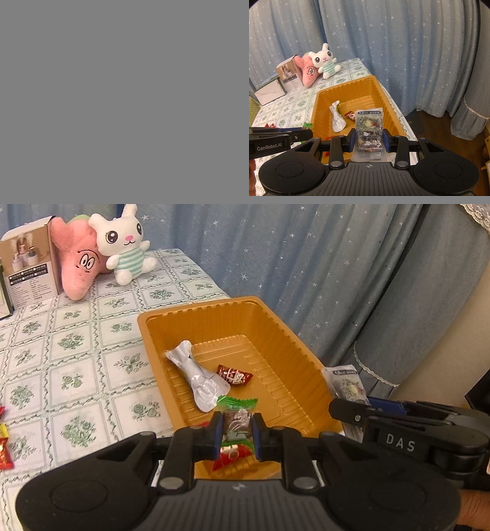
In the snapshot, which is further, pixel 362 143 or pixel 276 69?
pixel 276 69

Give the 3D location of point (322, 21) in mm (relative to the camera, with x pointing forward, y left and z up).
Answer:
(536, 299, 534)

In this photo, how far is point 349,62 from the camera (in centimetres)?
70.3

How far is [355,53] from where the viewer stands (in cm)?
74.8

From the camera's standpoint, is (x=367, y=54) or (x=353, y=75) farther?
(x=367, y=54)

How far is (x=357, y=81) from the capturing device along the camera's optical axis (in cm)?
38.3

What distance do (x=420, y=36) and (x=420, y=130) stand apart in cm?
88.9

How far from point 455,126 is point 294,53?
1659 mm

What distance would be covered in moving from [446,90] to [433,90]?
13.3cm

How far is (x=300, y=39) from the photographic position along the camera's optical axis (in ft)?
2.137

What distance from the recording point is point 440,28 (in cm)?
58.2

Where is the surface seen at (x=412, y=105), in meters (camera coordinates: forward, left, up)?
(1.164, -0.478, -0.010)

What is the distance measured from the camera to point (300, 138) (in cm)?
13.6

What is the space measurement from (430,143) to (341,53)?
0.776 meters

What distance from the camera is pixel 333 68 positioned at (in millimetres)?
569

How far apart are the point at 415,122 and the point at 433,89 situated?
1.345ft

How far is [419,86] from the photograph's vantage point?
1.010 meters

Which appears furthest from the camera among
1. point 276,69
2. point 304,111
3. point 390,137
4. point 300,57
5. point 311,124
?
point 300,57

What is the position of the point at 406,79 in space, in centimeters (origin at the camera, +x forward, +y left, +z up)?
(88.5, -30.9, 20.5)

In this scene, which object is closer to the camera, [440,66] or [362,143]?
[362,143]

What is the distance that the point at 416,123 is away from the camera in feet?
3.740

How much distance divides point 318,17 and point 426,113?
4.534 feet

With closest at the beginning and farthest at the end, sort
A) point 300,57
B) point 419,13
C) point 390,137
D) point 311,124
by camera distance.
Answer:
point 390,137, point 311,124, point 419,13, point 300,57
